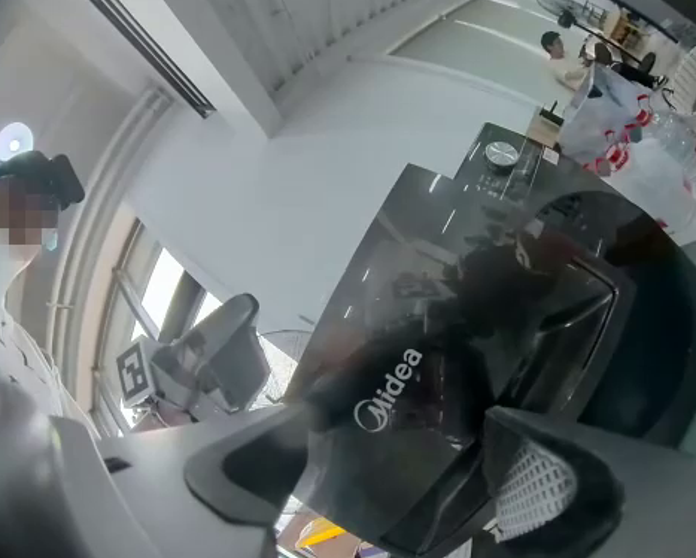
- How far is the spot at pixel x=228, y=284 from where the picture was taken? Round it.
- Maybe 1.45 metres.
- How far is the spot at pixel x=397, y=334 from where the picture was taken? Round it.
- Maybe 0.10 metres.
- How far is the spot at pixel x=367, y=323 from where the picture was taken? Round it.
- Maybe 0.11 metres.
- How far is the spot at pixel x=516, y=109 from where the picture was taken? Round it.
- Maybe 1.16 metres.
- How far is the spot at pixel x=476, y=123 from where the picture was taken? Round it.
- Maybe 1.22 metres.
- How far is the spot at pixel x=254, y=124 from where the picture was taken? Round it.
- Maybe 1.53 metres.
